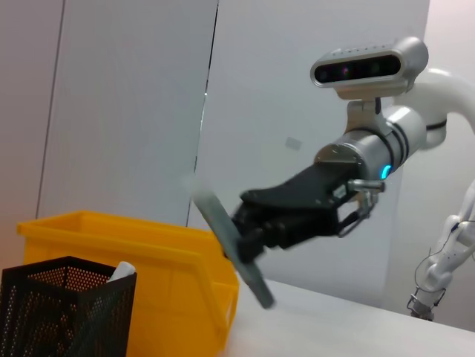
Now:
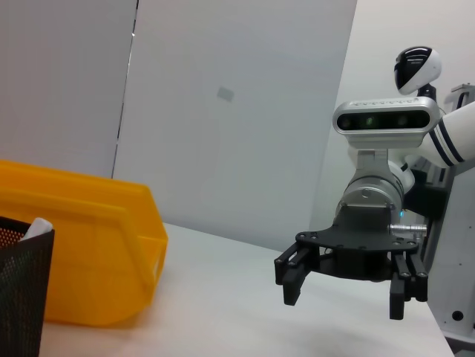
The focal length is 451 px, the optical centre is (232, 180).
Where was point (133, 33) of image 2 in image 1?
[205, 93]
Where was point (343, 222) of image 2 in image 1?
moved
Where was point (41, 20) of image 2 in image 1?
[125, 87]
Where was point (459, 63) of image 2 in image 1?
out of view
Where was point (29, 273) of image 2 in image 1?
[114, 312]
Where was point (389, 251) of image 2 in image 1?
moved
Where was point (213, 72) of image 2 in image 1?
[280, 123]
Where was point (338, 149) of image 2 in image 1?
[416, 195]
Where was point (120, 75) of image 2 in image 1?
[194, 131]
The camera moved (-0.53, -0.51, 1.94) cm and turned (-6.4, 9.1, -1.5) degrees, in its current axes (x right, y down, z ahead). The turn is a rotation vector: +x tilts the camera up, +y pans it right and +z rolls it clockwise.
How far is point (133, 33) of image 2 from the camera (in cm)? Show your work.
Same point in image 1: (205, 93)
Lens distortion: small
Without the rotation = (205, 93) rotated by (6.4, -9.1, 1.5) degrees = (133, 35)
Disparity in y = 35 - 33 = 2 px, too small to triangulate
Depth by eye ≈ 87.4 cm
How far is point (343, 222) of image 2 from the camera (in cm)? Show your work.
Same point in image 1: it moved, so can't triangulate
Depth by eye ≈ 44.2 cm
